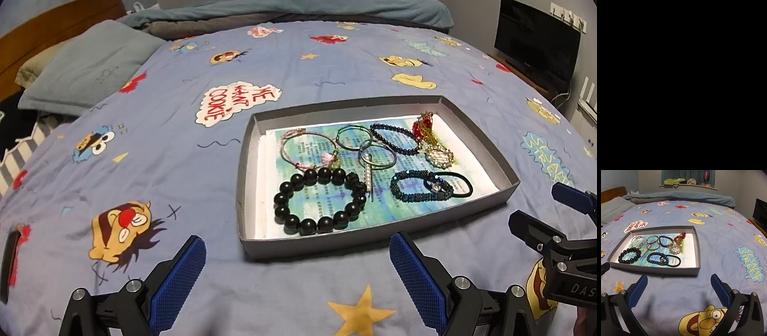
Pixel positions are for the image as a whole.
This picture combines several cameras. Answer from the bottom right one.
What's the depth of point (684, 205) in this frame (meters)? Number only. 0.701
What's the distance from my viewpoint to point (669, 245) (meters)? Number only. 0.254
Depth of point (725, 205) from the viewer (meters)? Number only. 0.868
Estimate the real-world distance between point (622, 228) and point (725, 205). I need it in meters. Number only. 1.238
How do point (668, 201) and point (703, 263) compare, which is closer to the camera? point (703, 263)
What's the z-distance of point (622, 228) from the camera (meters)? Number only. 0.379
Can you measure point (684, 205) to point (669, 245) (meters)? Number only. 0.644
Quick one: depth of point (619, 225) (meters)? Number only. 0.418
